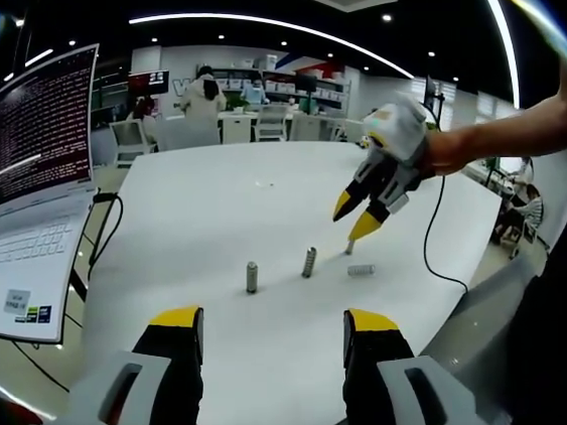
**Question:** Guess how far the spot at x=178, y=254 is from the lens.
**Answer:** The depth is 36.0 cm.

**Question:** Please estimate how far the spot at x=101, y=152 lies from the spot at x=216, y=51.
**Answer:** Estimated: 399.6 cm.

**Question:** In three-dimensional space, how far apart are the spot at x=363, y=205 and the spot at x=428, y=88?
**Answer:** Close to 195.6 cm.

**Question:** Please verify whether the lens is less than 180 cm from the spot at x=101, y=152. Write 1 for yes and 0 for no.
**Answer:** 0

